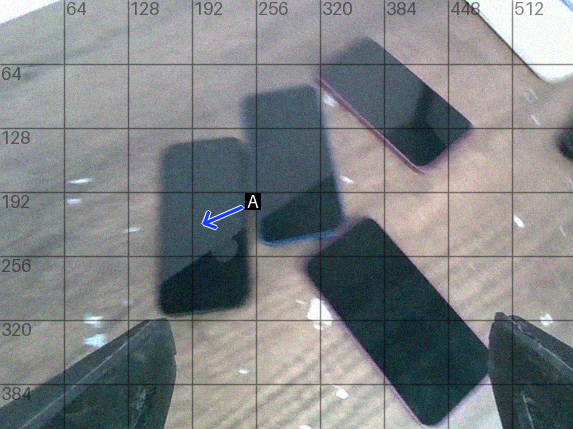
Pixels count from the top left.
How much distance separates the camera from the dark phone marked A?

0.328 meters

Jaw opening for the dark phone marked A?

0.072 meters

